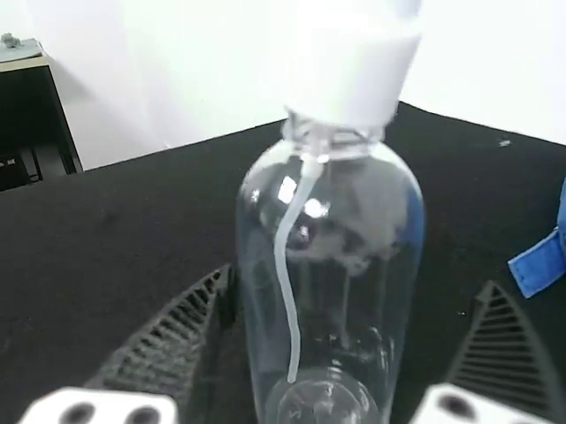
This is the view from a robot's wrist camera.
Which of the surface at <87, 51> and the surface at <144, 388> is at the greater distance from the camera?
1) the surface at <144, 388>
2) the surface at <87, 51>
=> 2
From the camera, how far is the surface at <19, 162>?
1) 1.094 m
2) 1.631 m
=> 1
So which is further, the surface at <255, 92> or the surface at <499, 224>?
1) the surface at <499, 224>
2) the surface at <255, 92>
=> 2
How far are the surface at <144, 388> and the surface at <87, 51> from each other?
1) 0.565 m
2) 1.129 m
=> 2
